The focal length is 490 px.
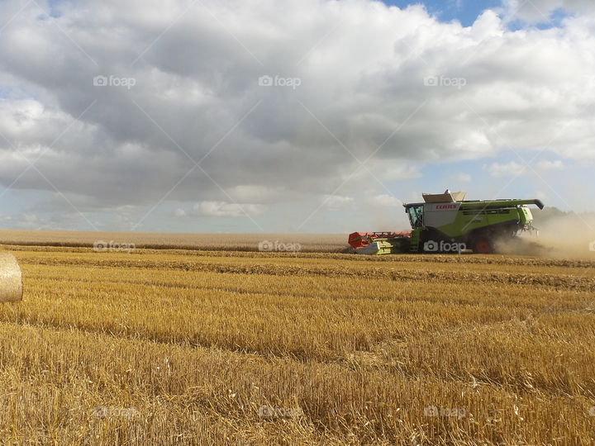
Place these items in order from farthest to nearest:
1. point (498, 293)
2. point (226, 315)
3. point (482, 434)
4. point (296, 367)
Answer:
1. point (498, 293)
2. point (226, 315)
3. point (296, 367)
4. point (482, 434)

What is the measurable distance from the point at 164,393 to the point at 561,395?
13.2 feet

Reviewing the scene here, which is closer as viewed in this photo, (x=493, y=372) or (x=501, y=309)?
(x=493, y=372)

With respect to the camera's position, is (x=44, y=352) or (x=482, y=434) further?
(x=44, y=352)

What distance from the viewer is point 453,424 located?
4098 millimetres

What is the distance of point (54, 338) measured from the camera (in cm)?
643

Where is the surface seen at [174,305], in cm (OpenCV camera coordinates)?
(-249, 167, 979)

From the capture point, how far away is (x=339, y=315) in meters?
8.83

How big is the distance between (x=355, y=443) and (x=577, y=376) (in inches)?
119

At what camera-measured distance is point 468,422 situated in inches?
162

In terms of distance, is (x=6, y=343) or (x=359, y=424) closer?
(x=359, y=424)

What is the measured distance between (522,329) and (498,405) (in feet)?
12.8

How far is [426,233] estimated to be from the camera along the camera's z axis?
26.2 m

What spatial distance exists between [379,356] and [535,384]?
1.81 m

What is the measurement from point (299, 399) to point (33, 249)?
34747mm

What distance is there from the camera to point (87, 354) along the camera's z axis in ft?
18.6

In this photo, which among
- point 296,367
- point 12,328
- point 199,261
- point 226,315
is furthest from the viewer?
point 199,261

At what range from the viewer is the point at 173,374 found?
16.6ft

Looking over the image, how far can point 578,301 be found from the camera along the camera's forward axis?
11150 mm

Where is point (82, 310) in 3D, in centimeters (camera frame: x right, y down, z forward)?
(-394, 161, 871)

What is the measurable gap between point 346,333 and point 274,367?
2188 mm

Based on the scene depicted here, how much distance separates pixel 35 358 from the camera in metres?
5.58

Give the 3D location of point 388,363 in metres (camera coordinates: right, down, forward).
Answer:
(1.10, 1.71, 6.05)
